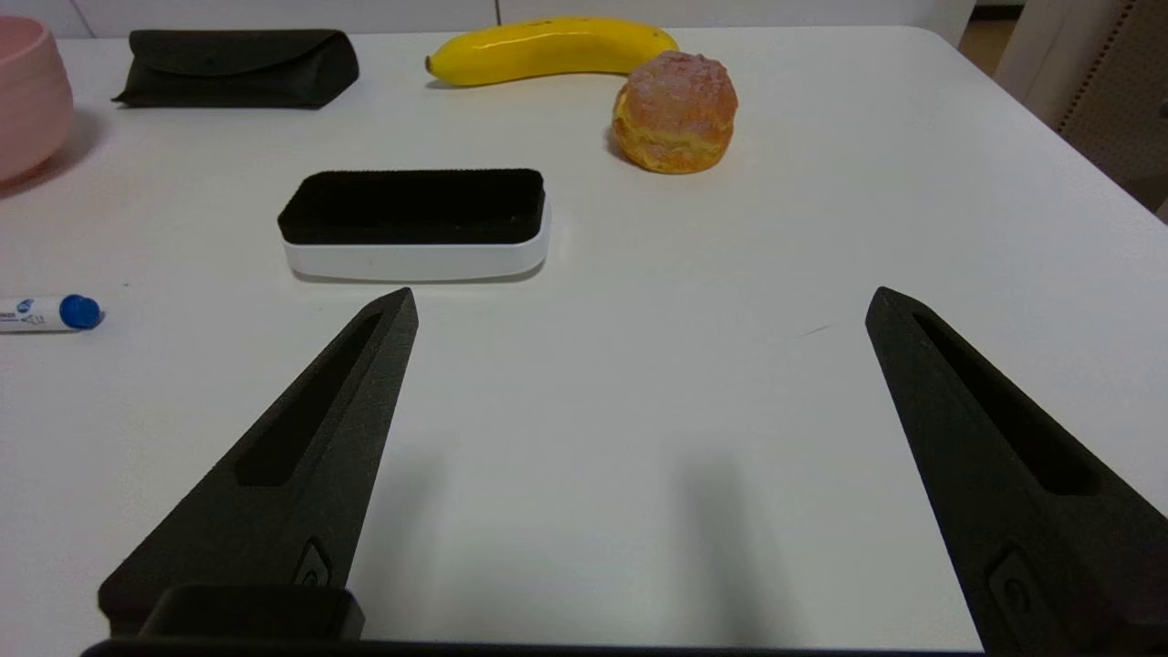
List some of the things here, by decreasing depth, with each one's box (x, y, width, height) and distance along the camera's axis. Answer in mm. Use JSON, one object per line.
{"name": "yellow banana", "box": [426, 16, 251, 70], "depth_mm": 459}
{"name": "blue and white marker", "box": [0, 295, 101, 37], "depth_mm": 266}

